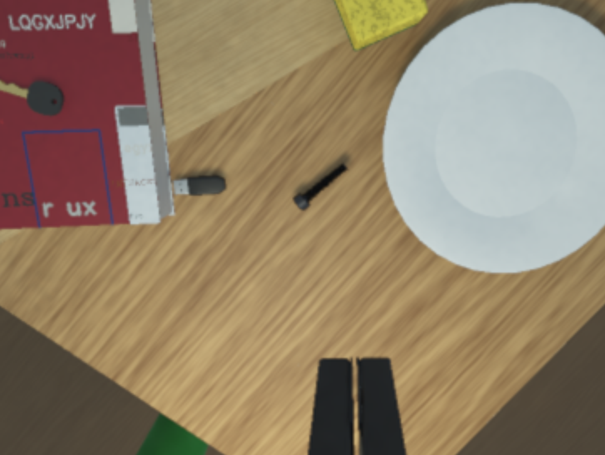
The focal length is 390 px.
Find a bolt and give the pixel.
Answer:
(318,188)

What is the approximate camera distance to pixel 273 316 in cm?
37.8

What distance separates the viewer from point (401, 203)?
329 mm

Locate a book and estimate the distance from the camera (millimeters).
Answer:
(29, 27), 298 millimeters

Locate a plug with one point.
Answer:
[199,184]

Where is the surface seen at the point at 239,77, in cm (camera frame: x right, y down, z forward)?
(-5.1, -12.5, 32.9)

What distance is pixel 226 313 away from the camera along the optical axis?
37.9 centimetres

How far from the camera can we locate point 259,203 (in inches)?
13.92

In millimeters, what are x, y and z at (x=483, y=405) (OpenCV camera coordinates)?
(186, 181, 392)

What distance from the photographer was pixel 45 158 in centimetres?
31.9

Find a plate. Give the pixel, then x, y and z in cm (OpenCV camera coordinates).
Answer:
[512, 138], at (18.6, -7.9, 32.5)

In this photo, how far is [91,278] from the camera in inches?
14.81

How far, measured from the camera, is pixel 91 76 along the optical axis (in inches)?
11.95

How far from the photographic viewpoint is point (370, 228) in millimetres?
354

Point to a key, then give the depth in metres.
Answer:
[35, 96], 0.306 metres
